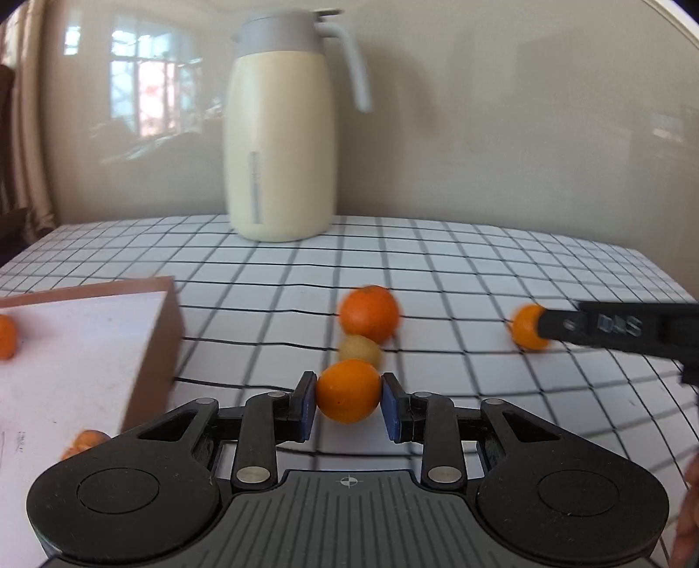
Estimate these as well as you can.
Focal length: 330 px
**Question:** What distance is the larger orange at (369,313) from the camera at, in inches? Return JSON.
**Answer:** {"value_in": 8.0}

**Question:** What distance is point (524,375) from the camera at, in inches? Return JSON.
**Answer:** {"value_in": 7.7}

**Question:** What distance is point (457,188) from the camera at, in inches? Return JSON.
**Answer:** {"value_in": 17.5}

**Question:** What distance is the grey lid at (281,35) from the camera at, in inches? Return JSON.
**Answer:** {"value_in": 9.6}

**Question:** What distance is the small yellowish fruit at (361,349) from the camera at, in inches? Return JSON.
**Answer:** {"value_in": 7.1}

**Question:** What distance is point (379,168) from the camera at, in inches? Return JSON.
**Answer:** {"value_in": 17.3}

